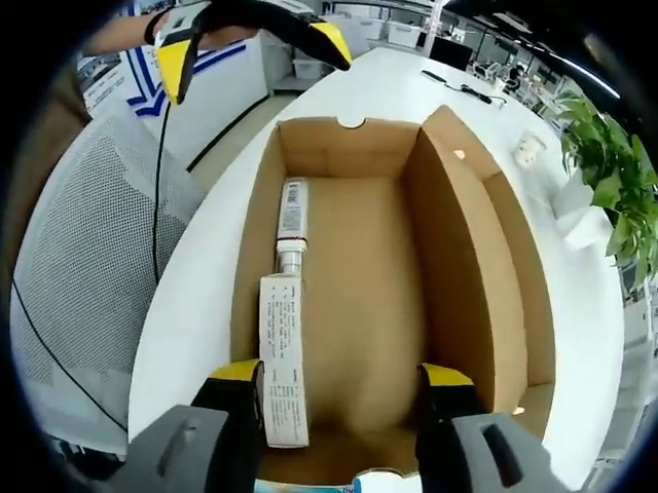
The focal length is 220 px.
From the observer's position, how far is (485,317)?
11.6 centimetres

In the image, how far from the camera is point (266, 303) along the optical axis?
0.134 meters

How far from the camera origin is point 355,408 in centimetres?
16.0

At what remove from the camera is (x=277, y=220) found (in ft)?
0.655

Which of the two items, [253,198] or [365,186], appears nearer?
[253,198]

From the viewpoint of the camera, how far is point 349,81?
41.1 cm

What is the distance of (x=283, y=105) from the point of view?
64.36 inches

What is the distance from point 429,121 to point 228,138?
73.12 inches

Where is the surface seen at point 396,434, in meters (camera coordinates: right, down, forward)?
(0.048, 0.144, 0.138)

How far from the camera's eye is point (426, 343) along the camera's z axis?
0.606ft

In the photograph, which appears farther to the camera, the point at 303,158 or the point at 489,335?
the point at 303,158

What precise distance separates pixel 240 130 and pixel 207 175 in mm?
547

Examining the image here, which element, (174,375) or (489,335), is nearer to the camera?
(489,335)

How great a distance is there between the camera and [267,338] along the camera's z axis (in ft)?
0.412

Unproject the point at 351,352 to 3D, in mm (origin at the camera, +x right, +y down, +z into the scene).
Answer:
(10, 77, 180)

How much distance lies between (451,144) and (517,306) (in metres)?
0.209

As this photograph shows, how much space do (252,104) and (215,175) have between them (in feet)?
3.131

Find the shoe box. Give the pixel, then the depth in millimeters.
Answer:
(360, 307), 196 millimeters
